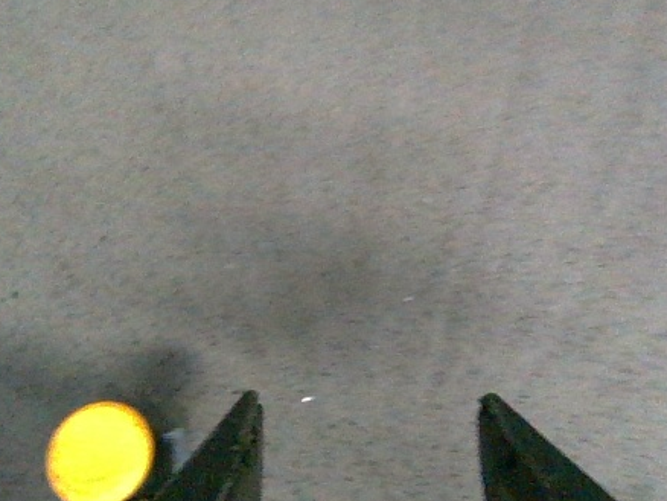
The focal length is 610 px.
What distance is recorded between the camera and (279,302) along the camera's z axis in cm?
31.4

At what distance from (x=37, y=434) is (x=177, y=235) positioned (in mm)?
124

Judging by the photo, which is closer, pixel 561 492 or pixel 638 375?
pixel 561 492

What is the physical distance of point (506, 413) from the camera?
91mm

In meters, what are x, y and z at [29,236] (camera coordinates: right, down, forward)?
(-0.175, -0.008, 0.344)

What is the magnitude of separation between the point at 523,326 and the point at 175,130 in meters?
0.23

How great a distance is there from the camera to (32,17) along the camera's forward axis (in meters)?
0.44

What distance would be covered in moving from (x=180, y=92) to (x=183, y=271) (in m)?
0.13

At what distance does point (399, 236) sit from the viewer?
0.33 meters

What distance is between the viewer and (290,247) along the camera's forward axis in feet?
1.08

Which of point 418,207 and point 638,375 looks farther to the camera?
point 418,207

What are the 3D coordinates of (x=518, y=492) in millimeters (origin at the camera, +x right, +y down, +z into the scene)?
(25, 33, 82)

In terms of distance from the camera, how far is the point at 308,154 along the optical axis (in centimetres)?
36.2

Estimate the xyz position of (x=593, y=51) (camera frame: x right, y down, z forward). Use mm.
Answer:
(164, -126, 390)

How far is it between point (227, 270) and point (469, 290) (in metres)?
0.13

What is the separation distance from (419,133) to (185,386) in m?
0.20

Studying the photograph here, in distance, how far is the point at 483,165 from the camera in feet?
1.15

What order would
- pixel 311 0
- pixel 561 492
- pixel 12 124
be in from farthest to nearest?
pixel 311 0
pixel 12 124
pixel 561 492

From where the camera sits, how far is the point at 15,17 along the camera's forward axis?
0.44 metres

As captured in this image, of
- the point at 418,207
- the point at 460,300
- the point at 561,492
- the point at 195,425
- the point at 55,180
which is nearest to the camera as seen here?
the point at 561,492

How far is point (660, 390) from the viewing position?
0.28m

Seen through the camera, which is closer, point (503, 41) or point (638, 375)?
point (638, 375)

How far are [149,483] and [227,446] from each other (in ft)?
0.57
